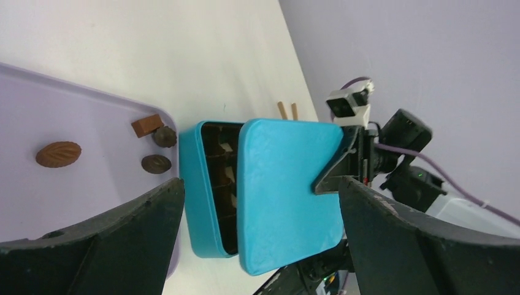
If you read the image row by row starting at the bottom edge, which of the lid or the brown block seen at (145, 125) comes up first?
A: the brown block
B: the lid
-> B
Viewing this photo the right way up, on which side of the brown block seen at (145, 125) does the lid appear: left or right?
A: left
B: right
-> B
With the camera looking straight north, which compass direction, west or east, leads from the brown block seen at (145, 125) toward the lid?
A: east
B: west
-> A
